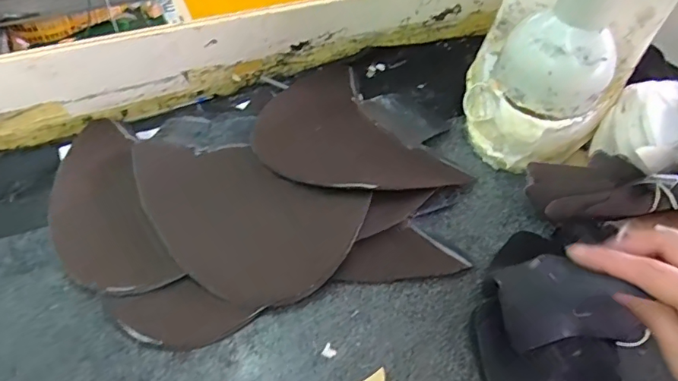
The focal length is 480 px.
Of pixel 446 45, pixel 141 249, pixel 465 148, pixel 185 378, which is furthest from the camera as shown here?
pixel 446 45

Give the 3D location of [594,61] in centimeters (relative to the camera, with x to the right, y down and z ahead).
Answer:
(20.0, -10.1, 37.9)

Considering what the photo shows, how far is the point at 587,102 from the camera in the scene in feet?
1.296

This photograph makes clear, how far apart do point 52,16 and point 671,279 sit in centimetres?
176.0

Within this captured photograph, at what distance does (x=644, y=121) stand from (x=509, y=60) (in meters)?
0.141

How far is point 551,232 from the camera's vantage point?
0.411 metres

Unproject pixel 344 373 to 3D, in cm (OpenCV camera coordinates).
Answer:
(0.4, 12.4, 32.8)

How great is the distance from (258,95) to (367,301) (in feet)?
0.806

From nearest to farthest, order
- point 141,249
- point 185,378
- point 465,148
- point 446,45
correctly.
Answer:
point 185,378, point 141,249, point 465,148, point 446,45

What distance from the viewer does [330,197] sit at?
1.269 feet

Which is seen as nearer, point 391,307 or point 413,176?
point 391,307

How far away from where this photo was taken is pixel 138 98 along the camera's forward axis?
45.9cm

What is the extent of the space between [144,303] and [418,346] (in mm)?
196

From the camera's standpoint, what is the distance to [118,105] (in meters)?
0.456

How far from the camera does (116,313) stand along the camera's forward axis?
33.5 centimetres

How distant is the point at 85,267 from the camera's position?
1.137ft

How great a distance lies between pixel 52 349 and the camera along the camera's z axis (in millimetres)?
321

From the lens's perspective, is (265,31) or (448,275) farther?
(265,31)

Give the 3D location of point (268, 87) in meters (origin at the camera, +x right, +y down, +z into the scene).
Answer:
(-0.073, -0.108, 0.504)

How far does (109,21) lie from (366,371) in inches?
62.41

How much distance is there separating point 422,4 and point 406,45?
0.051 meters

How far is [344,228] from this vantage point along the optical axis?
14.76 inches

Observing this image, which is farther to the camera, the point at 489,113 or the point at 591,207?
the point at 489,113
